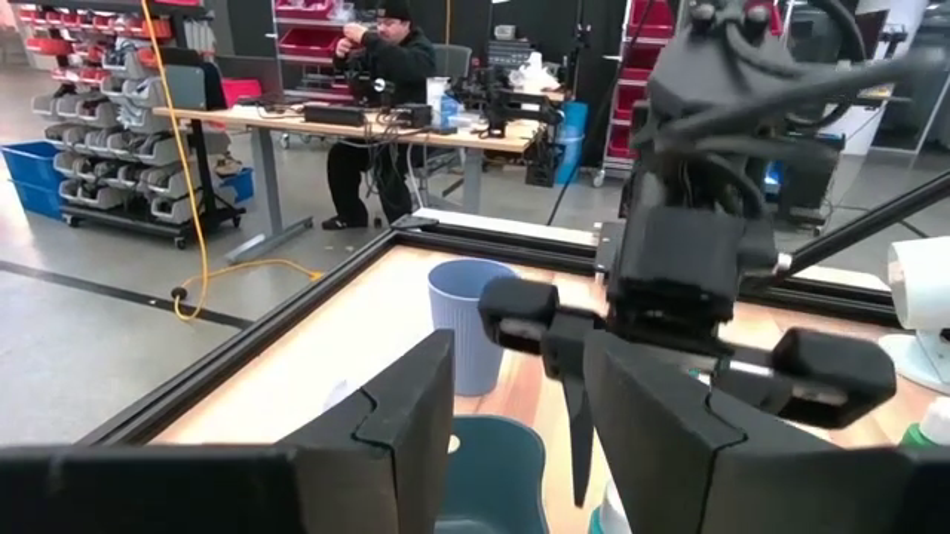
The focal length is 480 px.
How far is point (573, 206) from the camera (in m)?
3.652
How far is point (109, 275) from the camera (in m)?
2.403
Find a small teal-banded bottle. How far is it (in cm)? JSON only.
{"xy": [925, 429], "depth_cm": 30.3}
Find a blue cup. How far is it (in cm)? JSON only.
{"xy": [460, 279], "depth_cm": 44.0}
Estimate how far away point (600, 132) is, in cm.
443.9
